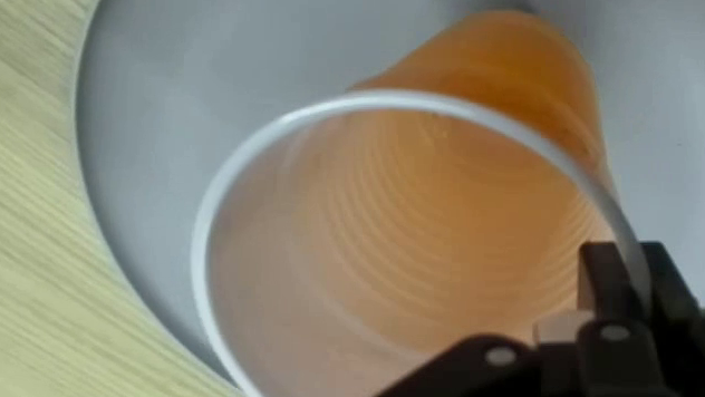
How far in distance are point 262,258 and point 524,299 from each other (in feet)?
0.23

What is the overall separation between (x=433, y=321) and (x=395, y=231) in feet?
0.09

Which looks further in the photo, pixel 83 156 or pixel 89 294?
pixel 89 294

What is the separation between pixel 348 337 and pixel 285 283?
22 millimetres

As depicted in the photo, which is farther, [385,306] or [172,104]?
[172,104]

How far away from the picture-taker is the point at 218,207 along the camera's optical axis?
16.6cm

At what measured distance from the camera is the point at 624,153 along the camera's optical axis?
0.939 ft

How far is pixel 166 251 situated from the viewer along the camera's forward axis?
13.80 inches

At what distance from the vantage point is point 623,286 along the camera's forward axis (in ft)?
0.46

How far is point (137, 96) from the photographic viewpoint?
1.039 feet

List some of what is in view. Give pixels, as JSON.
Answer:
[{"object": "orange cup", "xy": [493, 68]}]

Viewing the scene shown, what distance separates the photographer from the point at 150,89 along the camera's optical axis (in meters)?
0.32

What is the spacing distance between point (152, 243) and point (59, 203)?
0.145 feet

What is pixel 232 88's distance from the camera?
0.31 m

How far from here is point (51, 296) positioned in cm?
38.9

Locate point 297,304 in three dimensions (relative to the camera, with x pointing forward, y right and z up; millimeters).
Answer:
(194, -12, -25)

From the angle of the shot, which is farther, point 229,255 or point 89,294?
point 89,294

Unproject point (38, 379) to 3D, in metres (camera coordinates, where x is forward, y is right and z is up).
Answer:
(0.421, -0.149, -0.088)
